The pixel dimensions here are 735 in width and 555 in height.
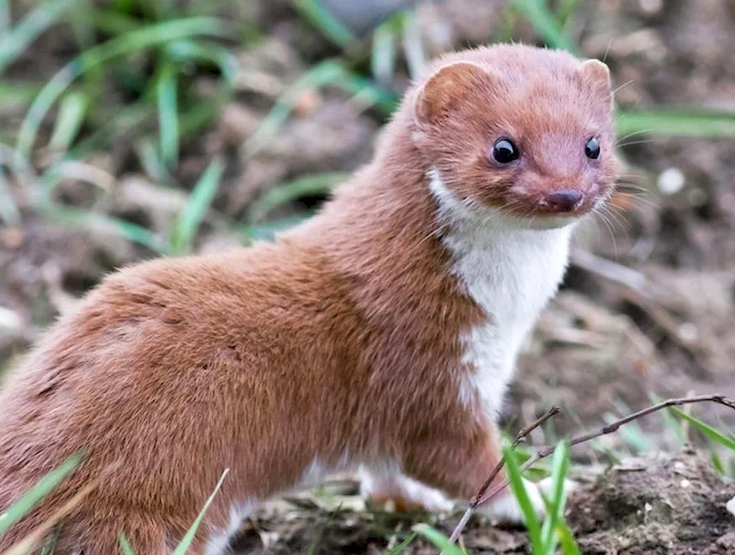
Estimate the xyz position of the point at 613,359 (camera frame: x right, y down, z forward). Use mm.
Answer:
(1401, 468, 6011)

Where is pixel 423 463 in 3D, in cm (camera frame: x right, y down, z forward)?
(23, 75, 426)

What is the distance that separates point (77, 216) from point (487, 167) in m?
3.52

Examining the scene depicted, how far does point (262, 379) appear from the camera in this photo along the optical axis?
12.8 feet

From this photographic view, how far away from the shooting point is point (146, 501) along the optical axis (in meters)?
3.59

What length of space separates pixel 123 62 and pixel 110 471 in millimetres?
4661

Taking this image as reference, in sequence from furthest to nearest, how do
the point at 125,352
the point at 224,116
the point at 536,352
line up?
the point at 224,116, the point at 536,352, the point at 125,352

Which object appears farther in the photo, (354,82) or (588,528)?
(354,82)

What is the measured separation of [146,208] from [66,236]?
0.54 m

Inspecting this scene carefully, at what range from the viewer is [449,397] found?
4.17 metres

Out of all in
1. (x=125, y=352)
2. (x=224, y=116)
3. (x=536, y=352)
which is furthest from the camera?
(x=224, y=116)

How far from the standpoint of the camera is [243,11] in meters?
7.90

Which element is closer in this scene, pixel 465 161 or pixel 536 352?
pixel 465 161

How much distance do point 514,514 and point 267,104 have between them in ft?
13.6

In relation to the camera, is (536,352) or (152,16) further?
(152,16)

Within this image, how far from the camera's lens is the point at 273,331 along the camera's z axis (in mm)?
4000

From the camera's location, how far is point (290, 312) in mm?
4068

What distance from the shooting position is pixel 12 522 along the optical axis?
3377 millimetres

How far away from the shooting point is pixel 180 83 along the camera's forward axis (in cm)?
762

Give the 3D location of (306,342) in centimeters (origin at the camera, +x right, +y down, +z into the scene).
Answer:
(-24, 25, 405)

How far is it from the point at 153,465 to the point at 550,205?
1.66 meters

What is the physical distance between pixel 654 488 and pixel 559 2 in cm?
453

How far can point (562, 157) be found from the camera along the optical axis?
3.82 meters
